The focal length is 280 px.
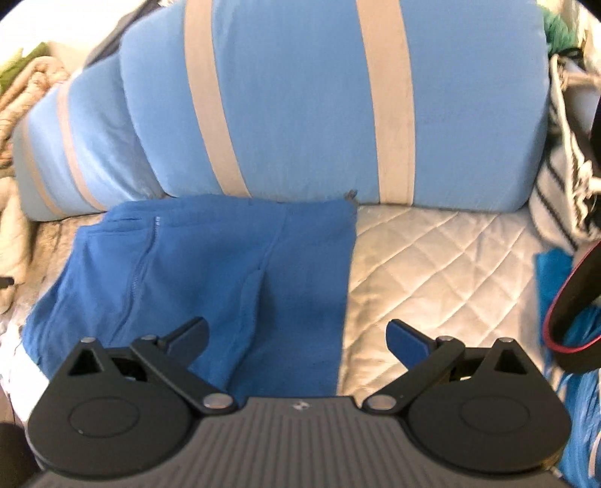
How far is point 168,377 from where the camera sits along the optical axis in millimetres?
64

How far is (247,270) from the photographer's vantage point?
0.922 feet

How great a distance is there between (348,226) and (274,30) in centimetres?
22.6

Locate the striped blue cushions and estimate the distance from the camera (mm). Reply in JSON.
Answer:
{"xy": [301, 101], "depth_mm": 265}

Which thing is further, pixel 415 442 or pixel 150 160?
pixel 150 160

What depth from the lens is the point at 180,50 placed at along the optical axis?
0.248 metres

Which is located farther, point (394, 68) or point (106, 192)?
point (106, 192)

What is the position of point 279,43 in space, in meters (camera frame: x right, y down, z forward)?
(-0.022, -0.217, 0.223)

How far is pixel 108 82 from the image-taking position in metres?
0.296

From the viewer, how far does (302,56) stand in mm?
229

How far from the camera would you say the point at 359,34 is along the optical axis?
0.201m

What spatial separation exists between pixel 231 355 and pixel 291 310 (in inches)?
2.74

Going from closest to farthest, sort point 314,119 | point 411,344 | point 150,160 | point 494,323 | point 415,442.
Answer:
point 415,442
point 411,344
point 494,323
point 314,119
point 150,160

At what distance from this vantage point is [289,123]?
0.940 feet

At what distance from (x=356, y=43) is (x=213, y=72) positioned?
0.167 meters

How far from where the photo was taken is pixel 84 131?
35.5 cm

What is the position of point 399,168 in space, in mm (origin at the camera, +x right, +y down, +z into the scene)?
(112, -98, 290)

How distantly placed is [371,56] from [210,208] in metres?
0.256
